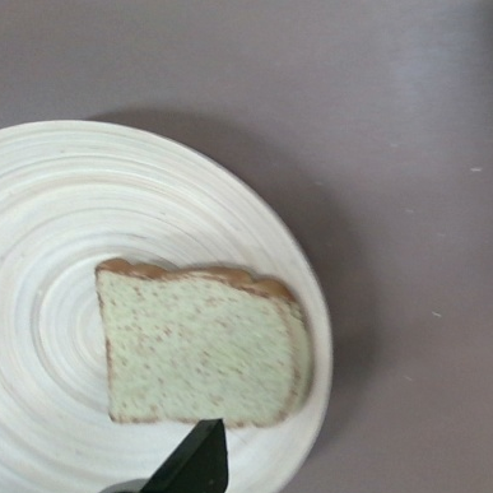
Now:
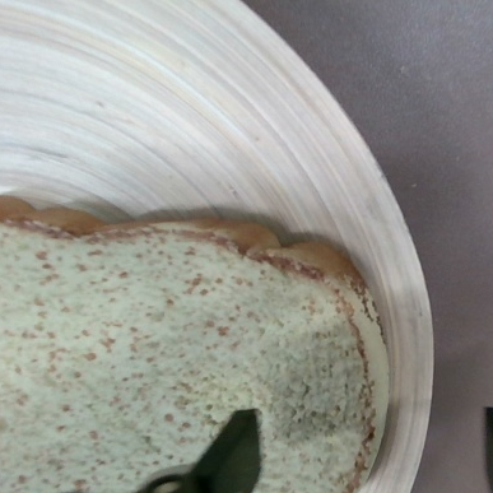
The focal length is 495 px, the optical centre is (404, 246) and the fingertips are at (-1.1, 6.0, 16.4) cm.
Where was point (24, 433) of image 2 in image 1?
[126, 380]
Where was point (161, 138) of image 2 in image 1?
[192, 228]
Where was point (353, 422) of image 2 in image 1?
[288, 370]
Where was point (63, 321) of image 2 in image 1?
[145, 321]
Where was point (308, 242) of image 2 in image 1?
[266, 279]
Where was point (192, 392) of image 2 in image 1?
[210, 357]
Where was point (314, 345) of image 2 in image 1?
[267, 331]
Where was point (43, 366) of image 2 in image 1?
[136, 344]
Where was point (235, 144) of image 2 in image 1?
[228, 232]
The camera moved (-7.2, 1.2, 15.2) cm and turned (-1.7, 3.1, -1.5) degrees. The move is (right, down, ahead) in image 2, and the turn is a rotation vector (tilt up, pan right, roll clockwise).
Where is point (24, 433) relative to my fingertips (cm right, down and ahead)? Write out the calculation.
Same point in image 1: (126, 380)
Lens distortion: small
Corrected for the turn = (126, 380) rotated by (1.7, -3.1, 1.5) degrees = (89, 361)
Disparity in y = 361 - 433 = -72 px
Pixels from centre = 361 - 246 = 115 px
Depth = (focal length * move down - pixels from centre * move ahead) / disparity = (495 * 1.2 - 115 * 15.2) / (-72) = (594 - 1748) / (-72) = -1154 / (-72) = 16.0 cm
Right of the camera ~ -12.4 cm
Down from the camera ~ 6.2 cm
From the fingertips = (right, down, depth) - fingertips = (-12.4, 6.2, 16.0) - (-1.1, 6.0, 16.4) = (-11.3, 0.2, -0.4) cm
Would the fingertips close on that exact spot? no
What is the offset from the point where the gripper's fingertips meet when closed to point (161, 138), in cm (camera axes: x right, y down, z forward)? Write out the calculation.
Same point in image 1: (192, 228)
Lens distortion: small
Corrected for the turn = (192, 228) rotated by (1.7, -3.1, 1.5) degrees = (160, 207)
Disparity in y = 207 - 138 = 69 px
Pixels from centre = 207 - 246 = -39 px
Depth = (focal length * move down - pixels from centre * move ahead) / disparity = (495 * 1.2 - (-39) * 15.2) / 69 = (594 - (-592.8)) / 69 = 1186.8 / 69 = 17.2 cm
Right of the camera = (x - centre x) * depth / focal length = (161 - 404) * 17.2 / 495 = -8.4 cm
Down from the camera = (y - centre y) * depth / focal length = (138 - 246) * 17.2 / 495 = -3.8 cm
From the fingertips = (right, down, depth) - fingertips = (-8.4, -3.8, 17.2) - (-1.1, 6.0, 16.4) = (-7.3, -9.8, 0.8) cm
Would the fingertips close on that exact spot? no
